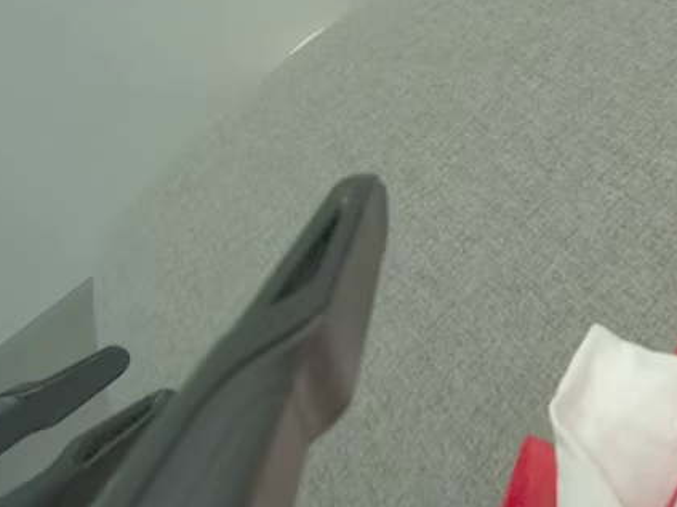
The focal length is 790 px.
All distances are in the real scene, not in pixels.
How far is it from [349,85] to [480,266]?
0.150 m

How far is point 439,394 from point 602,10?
175 mm

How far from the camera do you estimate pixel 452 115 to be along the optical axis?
1.040ft

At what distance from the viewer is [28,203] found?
91.2 centimetres

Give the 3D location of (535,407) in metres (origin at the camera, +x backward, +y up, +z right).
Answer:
(-0.221, -0.043, 0.054)

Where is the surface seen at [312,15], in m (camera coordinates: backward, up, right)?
(-0.907, 0.274, -0.032)

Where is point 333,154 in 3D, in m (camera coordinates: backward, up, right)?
(-0.349, 0.043, -0.002)

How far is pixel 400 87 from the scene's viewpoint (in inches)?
13.90

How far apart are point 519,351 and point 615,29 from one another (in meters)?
0.145

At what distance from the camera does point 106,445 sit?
248 mm

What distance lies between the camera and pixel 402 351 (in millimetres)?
263

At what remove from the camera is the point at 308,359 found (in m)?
0.087

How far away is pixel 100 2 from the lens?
0.827 metres

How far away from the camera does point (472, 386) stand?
0.782 feet

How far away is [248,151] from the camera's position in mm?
393
